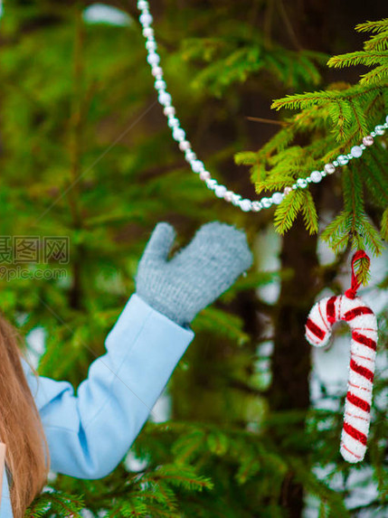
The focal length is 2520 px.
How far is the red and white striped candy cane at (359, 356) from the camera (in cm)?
261.5
